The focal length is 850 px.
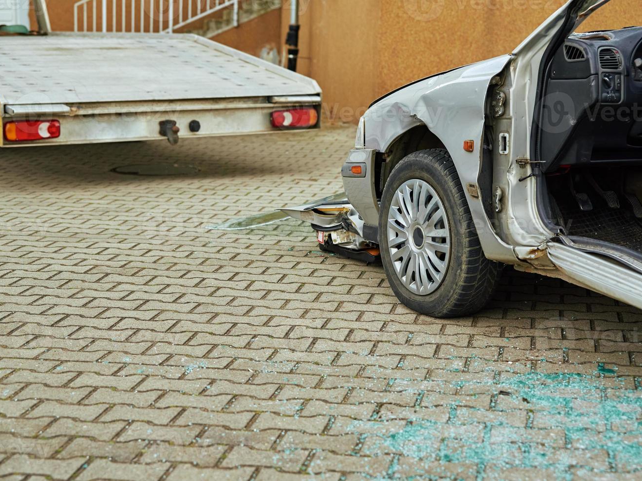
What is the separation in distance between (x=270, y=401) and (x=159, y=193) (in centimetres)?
497

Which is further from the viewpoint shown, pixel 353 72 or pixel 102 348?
pixel 353 72

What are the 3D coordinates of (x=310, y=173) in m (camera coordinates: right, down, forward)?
(-0.11, -0.74, 9.30)

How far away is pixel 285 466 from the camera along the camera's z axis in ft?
9.72

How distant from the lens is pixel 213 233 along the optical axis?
6.55 metres

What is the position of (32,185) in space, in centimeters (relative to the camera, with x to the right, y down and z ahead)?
(-294, -56, 865)

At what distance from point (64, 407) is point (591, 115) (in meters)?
2.64

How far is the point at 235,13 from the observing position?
1438 cm

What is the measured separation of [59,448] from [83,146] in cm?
859

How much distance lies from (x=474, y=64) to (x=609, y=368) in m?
1.65

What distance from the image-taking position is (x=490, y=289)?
169 inches

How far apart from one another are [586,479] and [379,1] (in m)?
9.78

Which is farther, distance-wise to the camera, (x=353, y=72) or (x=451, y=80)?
(x=353, y=72)

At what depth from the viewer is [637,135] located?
4060mm

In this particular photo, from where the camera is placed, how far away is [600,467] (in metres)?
2.90

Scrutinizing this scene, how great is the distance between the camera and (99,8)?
1448 cm

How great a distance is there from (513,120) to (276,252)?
248 centimetres

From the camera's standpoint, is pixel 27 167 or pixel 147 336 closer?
pixel 147 336

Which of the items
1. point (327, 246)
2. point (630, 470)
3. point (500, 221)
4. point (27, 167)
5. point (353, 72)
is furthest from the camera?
point (353, 72)

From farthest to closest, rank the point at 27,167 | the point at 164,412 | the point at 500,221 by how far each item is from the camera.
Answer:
the point at 27,167 → the point at 500,221 → the point at 164,412

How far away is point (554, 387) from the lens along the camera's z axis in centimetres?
360

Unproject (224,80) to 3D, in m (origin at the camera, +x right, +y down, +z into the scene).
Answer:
(-0.99, -1.66, 8.74)

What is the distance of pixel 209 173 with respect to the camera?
30.6 ft
